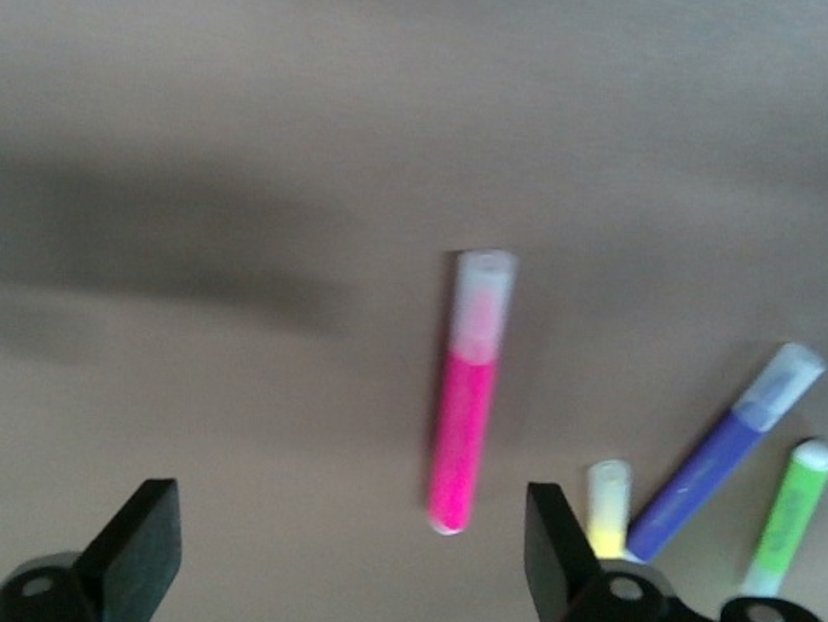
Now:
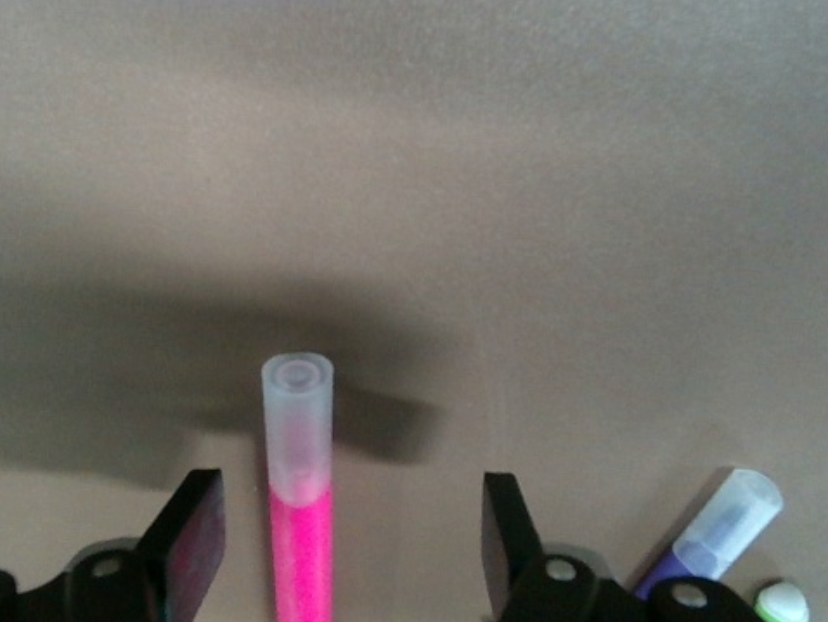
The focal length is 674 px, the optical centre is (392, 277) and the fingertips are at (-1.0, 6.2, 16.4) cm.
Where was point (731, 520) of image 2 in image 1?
[782, 383]
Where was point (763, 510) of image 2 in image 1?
[807, 374]
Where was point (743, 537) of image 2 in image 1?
[790, 397]
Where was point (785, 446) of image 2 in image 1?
out of view
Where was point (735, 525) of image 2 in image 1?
[785, 386]
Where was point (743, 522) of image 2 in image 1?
[792, 384]
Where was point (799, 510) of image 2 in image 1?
out of view
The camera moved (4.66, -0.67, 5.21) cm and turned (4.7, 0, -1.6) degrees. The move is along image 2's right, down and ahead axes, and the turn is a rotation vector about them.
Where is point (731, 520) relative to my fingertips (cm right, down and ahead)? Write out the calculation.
Same point in image 1: (782, 383)
Lens distortion: small
With the camera's turn undone = (782, 383) rotated by (-4.7, 0, 1.6) degrees = (785, 452)
Shift in y = 452 - 520 = -68 px
Pixels from centre = 452 - 277 = 175 px
Depth = (focal length * move down - pixels from centre * move ahead) / shift = (674 * (-0.67) - 175 * 5.21) / (-68) = (-451.58 - 911.75) / (-68) = -1363.33 / (-68) = 20.0 cm
Right of the camera ≈ 10.2 cm
Down from the camera ≈ 7.3 cm
From the fingertips = (right, down, depth) - fingertips = (10.2, 7.3, 20.0) - (-1.0, 6.2, 16.4) = (11.2, 1.1, 3.6) cm
Would closing now pinch that exact spot? no
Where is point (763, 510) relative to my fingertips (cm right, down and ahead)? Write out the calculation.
Same point in image 1: (807, 374)
Lens distortion: small
With the camera's turn undone = (807, 374) rotated by (-4.7, 0, 1.6) degrees = (810, 443)
Shift in y = 443 - 510 = -67 px
Pixels from centre = 443 - 277 = 166 px
Depth = (focal length * move down - pixels from centre * move ahead) / shift = (674 * (-0.67) - 166 * 5.21) / (-67) = (-451.58 - 864.86) / (-67) = -1316.44 / (-67) = 19.6 cm
Right of the camera = (x - centre x) * depth / focal length = (763 - 392) * 19.6 / 674 = 10.8 cm
Down from the camera = (y - centre y) * depth / focal length = (510 - 277) * 19.6 / 674 = 6.8 cm
From the fingertips = (right, down, depth) - fingertips = (10.8, 6.8, 19.6) - (-1.0, 6.2, 16.4) = (11.8, 0.6, 3.2) cm
Would closing now pinch that exact spot? no
